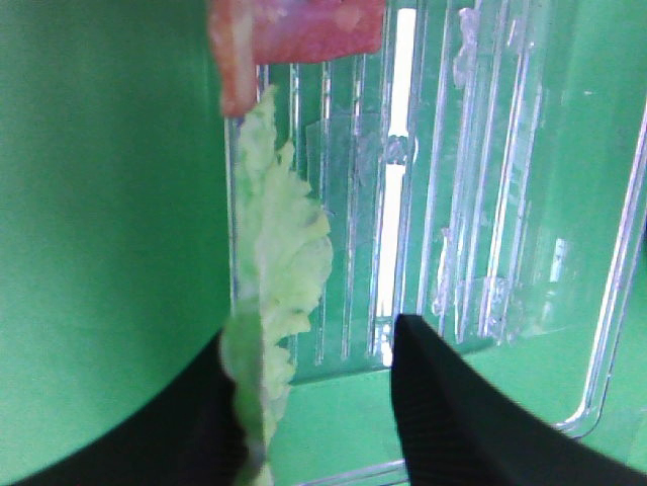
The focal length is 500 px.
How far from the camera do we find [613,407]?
0.885 ft

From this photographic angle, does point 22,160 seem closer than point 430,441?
No

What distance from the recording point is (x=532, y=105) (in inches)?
7.73

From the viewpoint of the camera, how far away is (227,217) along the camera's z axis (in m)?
0.170

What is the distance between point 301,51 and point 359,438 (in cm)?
16.3

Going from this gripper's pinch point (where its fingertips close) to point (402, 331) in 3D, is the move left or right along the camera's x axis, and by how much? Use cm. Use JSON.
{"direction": "right", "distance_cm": 1.8}

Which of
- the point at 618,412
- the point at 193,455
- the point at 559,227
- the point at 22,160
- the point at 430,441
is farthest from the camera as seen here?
the point at 618,412

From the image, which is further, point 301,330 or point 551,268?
point 551,268

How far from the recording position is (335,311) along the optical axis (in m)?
0.195

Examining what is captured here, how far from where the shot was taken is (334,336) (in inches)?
7.83

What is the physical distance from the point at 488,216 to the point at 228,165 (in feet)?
0.356

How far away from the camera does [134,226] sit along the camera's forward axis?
16.1cm

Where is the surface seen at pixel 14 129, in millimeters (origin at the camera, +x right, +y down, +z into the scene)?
(-87, -26, 143)

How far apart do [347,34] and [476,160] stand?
7.3cm

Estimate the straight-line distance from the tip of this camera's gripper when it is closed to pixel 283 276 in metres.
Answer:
0.051

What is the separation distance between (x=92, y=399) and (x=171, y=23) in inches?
5.02

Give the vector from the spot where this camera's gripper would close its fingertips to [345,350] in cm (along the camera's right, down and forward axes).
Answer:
(1.0, 2.1, 8.2)

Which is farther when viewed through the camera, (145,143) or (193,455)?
(145,143)

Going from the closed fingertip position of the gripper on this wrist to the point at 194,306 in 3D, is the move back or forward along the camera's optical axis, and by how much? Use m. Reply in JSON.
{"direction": "forward", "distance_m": 0.056}

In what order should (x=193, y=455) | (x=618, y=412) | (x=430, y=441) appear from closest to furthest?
(x=193, y=455), (x=430, y=441), (x=618, y=412)

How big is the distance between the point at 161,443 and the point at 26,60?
11.8cm

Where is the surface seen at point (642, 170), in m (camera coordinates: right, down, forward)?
(0.143, -0.022, 0.225)

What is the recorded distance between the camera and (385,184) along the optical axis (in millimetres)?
186

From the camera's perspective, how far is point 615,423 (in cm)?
27.5

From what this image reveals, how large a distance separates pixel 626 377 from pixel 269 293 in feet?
0.699

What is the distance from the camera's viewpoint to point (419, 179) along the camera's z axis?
7.48 inches

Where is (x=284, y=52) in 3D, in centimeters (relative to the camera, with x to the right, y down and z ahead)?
(-1.1, -5.2, 15.6)
